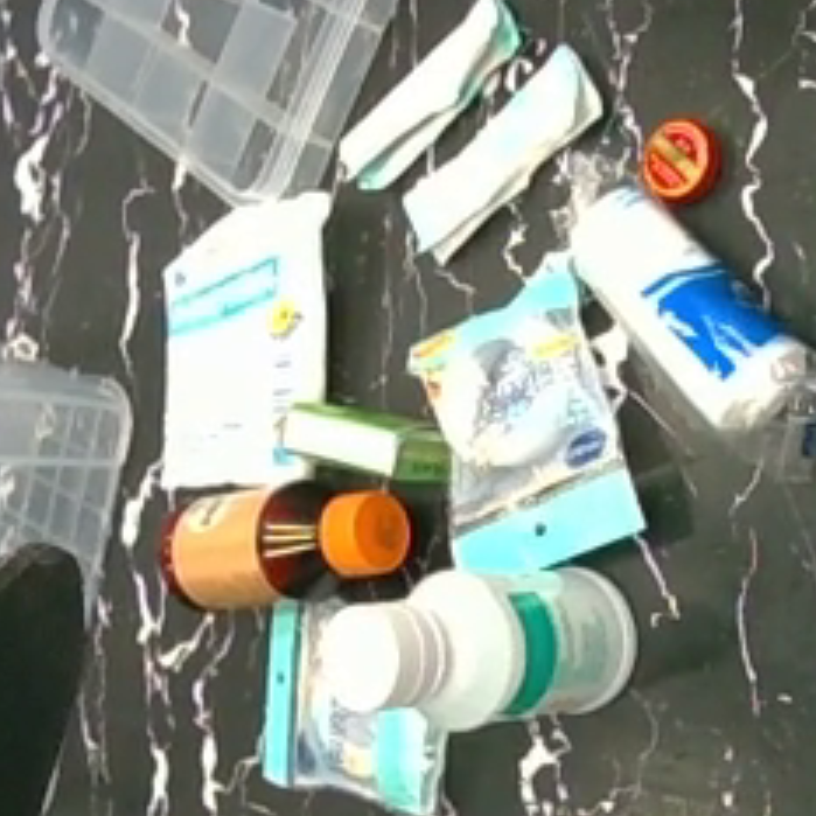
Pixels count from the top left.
Prompt: Does the white bottle at pixel x=481, y=646 measure under 6.4 centimetres across? (Y/N)
Response: Y.

Prompt: Is the brown bottle at pixel x=239, y=548 too wide for fingers limited to a 9 centimetres opening? (Y/N)
Response: N.

Prompt: To get to the brown bottle at pixel x=239, y=548 in this view, which way must the white bottle at pixel x=481, y=646 slide, left or right?
Response: Left.

